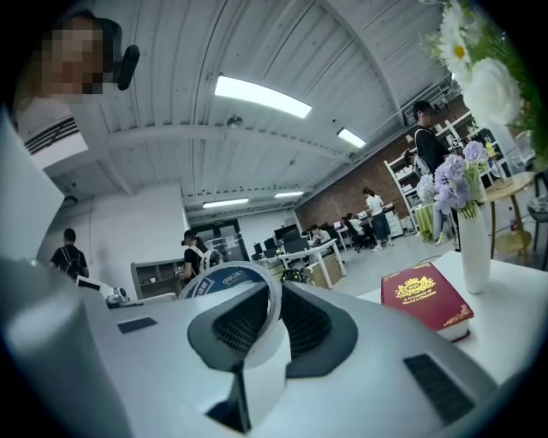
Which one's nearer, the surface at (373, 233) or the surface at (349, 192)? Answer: The surface at (373, 233)
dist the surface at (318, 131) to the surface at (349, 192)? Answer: 2.61 m
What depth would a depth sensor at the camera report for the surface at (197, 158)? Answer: 2.03 m
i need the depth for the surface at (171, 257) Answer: 1.77 m
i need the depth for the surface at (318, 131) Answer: 2.36 m
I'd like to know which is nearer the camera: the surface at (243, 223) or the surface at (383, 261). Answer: The surface at (383, 261)
